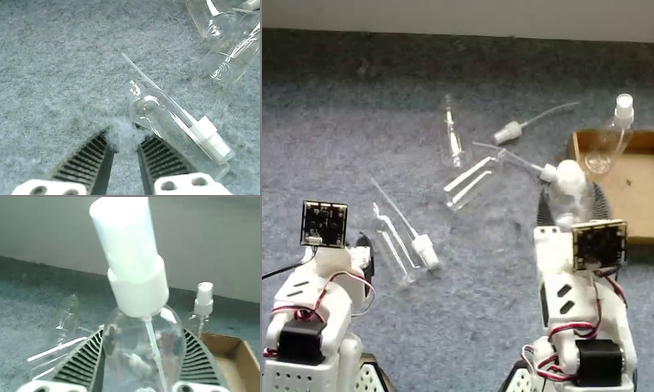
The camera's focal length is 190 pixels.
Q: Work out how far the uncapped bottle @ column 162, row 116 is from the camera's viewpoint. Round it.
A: 8 in
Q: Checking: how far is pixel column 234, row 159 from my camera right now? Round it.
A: 7 in
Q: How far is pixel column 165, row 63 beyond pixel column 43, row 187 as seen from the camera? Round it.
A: 6 in
